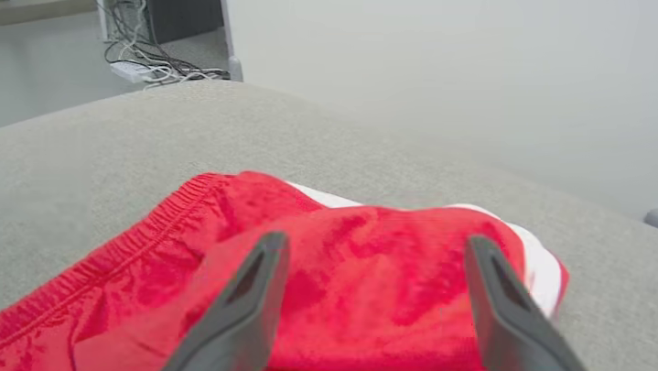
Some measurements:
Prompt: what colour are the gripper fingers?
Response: Dark grey

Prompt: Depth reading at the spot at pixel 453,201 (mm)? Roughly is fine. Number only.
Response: 345

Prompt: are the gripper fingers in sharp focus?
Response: No, they're blurry

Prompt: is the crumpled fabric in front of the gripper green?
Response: No, it's red

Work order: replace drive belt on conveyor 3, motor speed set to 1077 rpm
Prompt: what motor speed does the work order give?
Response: The work order sets the motor speed to 1077 rpm.

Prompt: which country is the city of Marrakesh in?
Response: Morocco

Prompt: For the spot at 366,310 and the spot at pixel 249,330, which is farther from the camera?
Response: spot at 366,310

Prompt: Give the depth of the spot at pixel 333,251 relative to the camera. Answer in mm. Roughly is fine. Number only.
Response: 209

